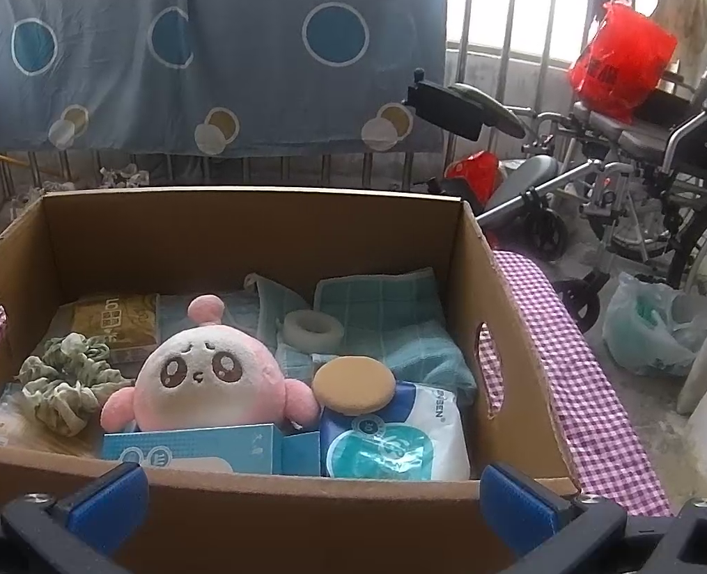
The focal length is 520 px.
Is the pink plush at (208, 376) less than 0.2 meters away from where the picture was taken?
No.
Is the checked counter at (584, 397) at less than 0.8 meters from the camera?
Yes.
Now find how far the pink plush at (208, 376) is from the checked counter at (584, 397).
0.3 meters.
